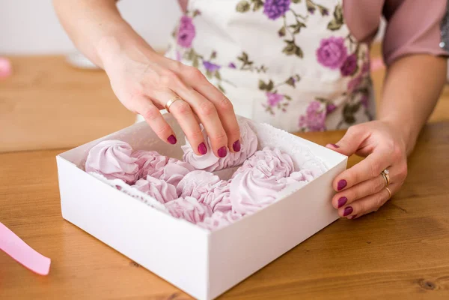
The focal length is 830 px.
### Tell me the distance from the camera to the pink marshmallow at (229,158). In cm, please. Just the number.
75.2

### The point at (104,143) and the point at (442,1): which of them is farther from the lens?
point at (442,1)

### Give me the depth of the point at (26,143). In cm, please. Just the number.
87.4

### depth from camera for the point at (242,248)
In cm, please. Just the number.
63.0

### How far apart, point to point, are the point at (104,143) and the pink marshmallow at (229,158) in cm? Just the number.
11.5

